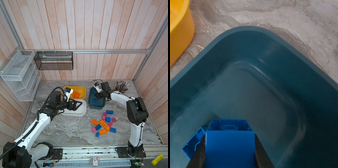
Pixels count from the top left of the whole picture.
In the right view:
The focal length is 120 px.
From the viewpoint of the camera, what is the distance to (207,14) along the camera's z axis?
0.18 m

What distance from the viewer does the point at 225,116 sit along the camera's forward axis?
6.23 inches

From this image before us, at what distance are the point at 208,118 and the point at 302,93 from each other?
124mm

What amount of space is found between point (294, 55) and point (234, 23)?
0.394ft

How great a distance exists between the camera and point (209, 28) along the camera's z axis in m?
0.18

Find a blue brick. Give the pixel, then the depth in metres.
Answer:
[230,145], 0.075 metres

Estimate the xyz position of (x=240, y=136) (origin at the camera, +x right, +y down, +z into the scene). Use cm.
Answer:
(-0.9, 3.2, 7.7)

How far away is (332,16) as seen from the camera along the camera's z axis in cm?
23.3

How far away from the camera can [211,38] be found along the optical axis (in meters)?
0.18

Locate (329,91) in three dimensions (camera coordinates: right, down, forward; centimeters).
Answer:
(7.0, 0.6, 13.2)

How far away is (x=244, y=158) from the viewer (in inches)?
3.00

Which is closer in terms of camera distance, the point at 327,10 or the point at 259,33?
the point at 259,33

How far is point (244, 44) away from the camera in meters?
0.14

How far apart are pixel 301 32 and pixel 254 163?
0.668ft

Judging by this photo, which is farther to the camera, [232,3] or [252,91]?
[232,3]

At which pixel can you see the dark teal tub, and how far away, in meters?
[320,73], 0.128 meters

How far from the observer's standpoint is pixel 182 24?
0.12 meters

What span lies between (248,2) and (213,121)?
0.670 feet

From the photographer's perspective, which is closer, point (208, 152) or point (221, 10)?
point (208, 152)
